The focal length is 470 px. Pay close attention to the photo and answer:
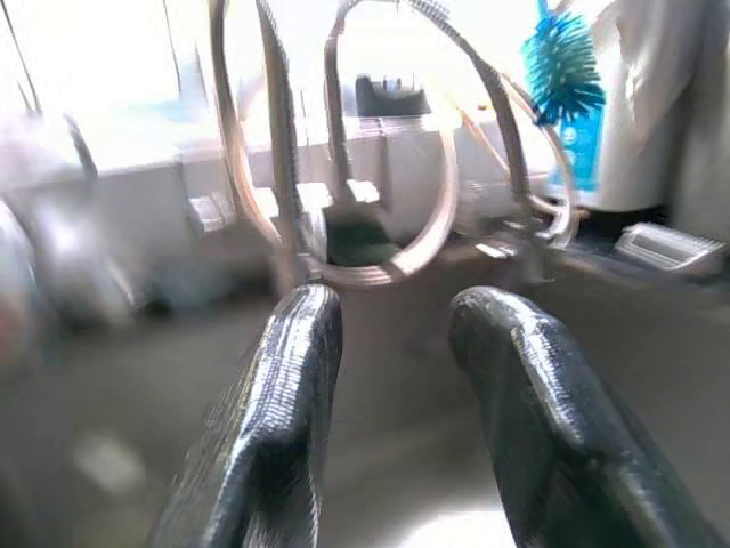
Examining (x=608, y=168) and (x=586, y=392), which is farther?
(x=608, y=168)

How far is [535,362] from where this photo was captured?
0.07 m

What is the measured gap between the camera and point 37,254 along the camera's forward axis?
35.5 cm

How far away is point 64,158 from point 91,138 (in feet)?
0.10

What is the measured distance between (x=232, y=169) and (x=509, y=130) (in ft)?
0.73

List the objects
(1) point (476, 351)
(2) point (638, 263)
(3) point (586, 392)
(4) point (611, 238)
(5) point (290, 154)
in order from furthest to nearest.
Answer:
(4) point (611, 238), (2) point (638, 263), (5) point (290, 154), (1) point (476, 351), (3) point (586, 392)

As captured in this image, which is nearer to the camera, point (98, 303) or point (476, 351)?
point (476, 351)

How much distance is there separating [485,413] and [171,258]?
382mm

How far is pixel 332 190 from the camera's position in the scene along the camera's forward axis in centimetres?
42.9

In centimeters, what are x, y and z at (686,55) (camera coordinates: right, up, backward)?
(29.8, 20.5, -42.3)

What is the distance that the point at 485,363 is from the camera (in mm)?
84

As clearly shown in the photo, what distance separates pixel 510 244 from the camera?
37.6cm

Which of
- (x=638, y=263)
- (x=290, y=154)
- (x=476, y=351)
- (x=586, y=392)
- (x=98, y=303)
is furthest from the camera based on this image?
(x=638, y=263)

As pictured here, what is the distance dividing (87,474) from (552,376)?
1.448 feet

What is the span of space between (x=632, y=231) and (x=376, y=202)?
0.25 m

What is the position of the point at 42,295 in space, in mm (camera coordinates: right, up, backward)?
(-252, -16, -352)

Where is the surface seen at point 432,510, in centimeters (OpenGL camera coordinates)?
(6.8, -24.5, -47.1)

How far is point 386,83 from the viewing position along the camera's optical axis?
0.48m

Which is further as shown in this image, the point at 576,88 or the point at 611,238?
the point at 611,238

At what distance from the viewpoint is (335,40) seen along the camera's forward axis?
15.48 inches

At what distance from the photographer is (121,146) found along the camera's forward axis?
37.8cm

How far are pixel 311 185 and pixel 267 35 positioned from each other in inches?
7.65

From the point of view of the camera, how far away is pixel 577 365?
0.213 ft
